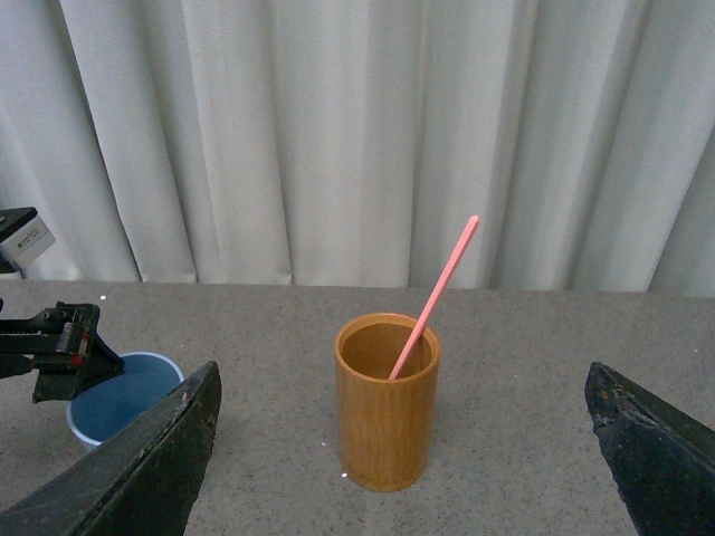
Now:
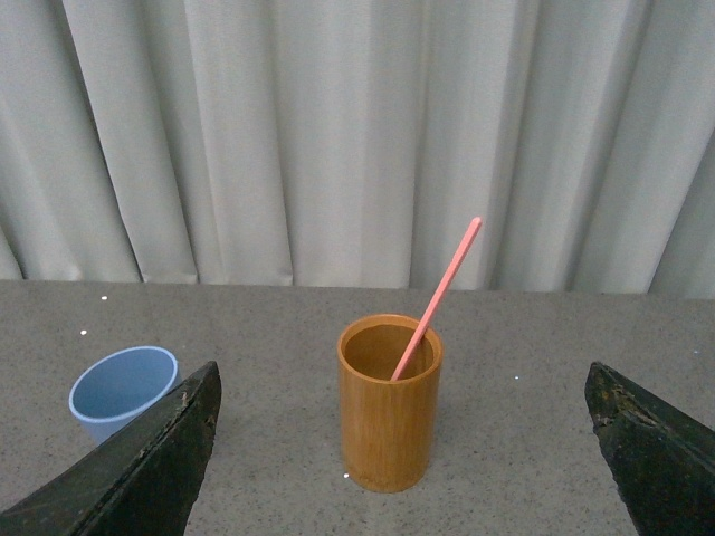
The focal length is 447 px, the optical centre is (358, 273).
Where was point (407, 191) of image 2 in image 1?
[405, 190]
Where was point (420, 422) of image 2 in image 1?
[418, 421]
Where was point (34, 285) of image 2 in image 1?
[32, 284]
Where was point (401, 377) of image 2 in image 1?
[399, 377]
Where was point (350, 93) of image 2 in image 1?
[348, 91]
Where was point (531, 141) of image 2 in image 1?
[530, 139]
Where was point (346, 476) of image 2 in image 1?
[345, 475]
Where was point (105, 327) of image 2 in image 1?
[104, 326]
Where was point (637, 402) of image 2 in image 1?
on the gripper
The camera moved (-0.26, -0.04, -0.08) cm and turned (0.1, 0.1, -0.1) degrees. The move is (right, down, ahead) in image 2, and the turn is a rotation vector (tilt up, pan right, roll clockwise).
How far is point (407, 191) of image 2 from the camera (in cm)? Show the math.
Match in image 1: (405, 190)
Lens distortion: small
With the camera's turn undone = (405, 190) rotated by (-0.1, -0.1, 0.1) degrees = (404, 191)
Disparity in x = 404 - 407 = -3 px, too small to triangulate
Estimated depth ~ 58.4 cm
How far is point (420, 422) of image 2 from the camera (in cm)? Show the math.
Match in image 1: (418, 421)
Lens distortion: small
With the camera's turn undone = (418, 421) rotated by (-0.1, -0.1, 0.1) degrees = (417, 422)
Disparity in x = 417 - 420 = -3 px, too small to triangulate
Estimated depth ~ 34.0 cm
